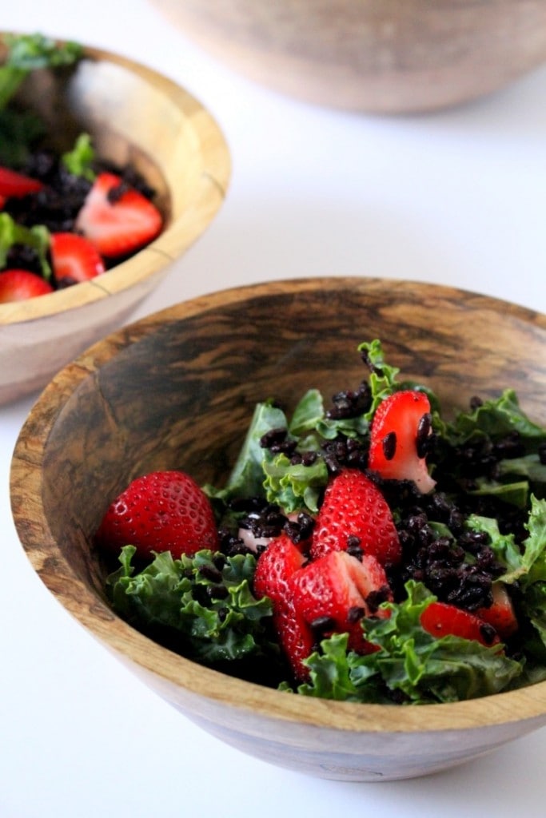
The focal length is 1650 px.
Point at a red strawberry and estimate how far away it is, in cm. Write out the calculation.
Position in the image: (283, 600)
Edge pixels: (272, 541), (301, 680)
Size in pixels = √((301 − 272)² + (680 − 541)²) = 142 px
Actual size ≈ 3.7 cm
Distance = focal length × actual size / size in pixels = 1650 × 3.7 / 142 = 43.0 cm
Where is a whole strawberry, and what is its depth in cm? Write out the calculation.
Position in the image: (160, 517)
Edge pixels: (101, 523), (212, 512)
Size in pixels = √((212 − 101)² + (523 − 512)²) = 112 px
Actual size ≈ 3.1 cm
Distance = focal length × actual size / size in pixels = 1650 × 3.1 / 112 = 45.7 cm
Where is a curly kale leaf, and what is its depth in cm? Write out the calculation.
Position in the image: (195, 605)
Edge pixels: (109, 577), (267, 627)
Size in pixels = √((267 − 109)² + (627 − 577)²) = 166 px
Actual size ≈ 4.3 cm
Distance = focal length × actual size / size in pixels = 1650 × 4.3 / 166 = 42.7 cm
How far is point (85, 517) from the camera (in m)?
0.465
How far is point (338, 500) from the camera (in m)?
0.446
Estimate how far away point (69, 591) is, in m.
0.405
